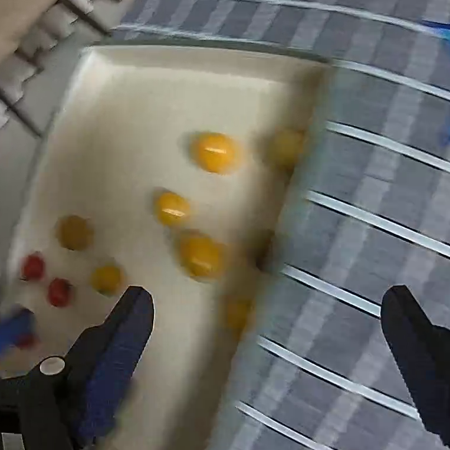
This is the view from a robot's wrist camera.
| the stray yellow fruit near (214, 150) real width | 1.1 inches |
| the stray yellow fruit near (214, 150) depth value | 8.1 inches |
